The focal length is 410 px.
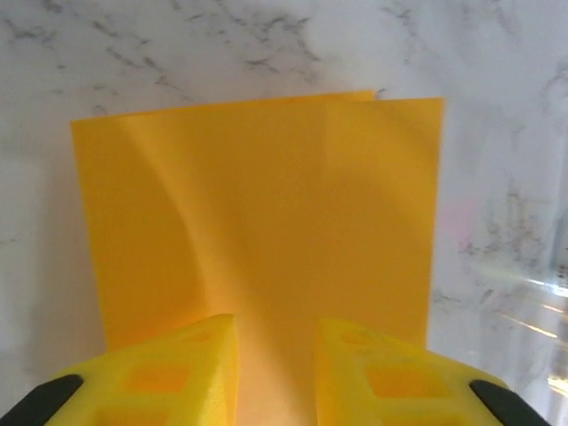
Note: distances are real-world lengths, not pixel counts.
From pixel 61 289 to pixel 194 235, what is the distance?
0.096 feet

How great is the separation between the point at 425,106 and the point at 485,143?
0.234ft

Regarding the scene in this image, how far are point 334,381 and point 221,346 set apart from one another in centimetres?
2.2

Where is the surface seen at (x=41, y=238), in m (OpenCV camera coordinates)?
(-0.046, 0.005, 0.075)

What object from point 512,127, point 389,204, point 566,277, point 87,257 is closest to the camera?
point 87,257

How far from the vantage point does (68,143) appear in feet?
0.25

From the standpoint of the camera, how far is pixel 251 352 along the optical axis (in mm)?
115

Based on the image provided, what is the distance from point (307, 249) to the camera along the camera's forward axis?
119mm

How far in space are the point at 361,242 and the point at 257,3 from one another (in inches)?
3.01

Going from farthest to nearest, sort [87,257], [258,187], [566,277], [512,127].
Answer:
[566,277] > [512,127] > [258,187] > [87,257]

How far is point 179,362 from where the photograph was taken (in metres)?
0.07

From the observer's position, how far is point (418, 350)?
0.07 m

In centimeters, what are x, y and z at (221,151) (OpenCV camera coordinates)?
(-1.4, -1.4, 9.3)

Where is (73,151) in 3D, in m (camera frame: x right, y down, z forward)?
(-0.040, -0.012, 0.076)

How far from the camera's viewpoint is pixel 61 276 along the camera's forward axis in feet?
0.26

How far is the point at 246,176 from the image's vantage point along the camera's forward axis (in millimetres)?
99

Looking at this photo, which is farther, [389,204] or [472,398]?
[389,204]

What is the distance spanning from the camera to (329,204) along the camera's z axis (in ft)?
0.39

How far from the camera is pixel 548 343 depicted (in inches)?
13.19

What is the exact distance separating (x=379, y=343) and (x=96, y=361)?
51mm

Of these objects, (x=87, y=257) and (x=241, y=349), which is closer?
(x=87, y=257)
